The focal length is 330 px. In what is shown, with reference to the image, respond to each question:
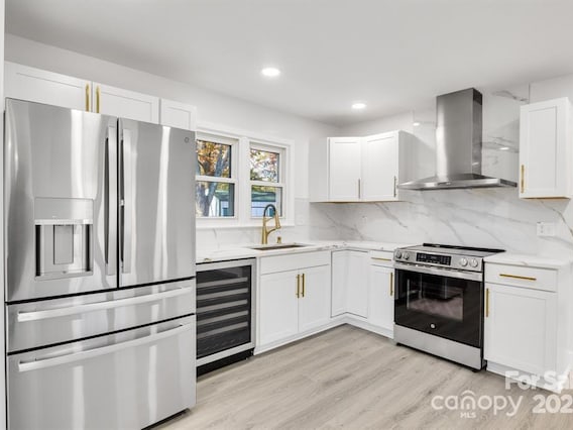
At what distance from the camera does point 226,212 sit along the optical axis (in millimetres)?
3564

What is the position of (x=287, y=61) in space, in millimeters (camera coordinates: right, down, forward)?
(4, -1228, 2660)

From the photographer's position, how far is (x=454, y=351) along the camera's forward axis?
2.89m

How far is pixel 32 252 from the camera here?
5.32ft

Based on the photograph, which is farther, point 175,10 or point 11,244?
point 175,10

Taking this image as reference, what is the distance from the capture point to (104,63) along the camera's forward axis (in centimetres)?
269

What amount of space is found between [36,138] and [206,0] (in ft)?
3.86

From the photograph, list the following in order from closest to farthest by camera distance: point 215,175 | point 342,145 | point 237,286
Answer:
point 237,286 → point 215,175 → point 342,145

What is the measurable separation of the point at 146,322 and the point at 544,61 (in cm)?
345

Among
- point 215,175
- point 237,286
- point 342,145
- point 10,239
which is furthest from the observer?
point 342,145

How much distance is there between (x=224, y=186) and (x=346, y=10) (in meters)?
2.09

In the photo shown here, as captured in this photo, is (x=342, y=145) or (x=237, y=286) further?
(x=342, y=145)

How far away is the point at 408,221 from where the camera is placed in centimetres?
401

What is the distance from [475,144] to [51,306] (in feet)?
11.9

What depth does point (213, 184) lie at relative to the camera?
3463 mm

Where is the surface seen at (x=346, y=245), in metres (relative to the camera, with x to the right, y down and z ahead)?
(0.69, 0.35, 3.83)

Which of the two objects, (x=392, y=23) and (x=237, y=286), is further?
(x=237, y=286)

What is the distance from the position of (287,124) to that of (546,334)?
10.5 ft

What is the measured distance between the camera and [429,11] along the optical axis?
6.49 feet

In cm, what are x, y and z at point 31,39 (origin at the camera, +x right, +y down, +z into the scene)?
(-179, -123, 235)

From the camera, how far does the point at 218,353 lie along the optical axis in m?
2.74

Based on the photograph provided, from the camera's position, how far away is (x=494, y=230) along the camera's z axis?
330 cm

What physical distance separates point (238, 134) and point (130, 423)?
266 centimetres
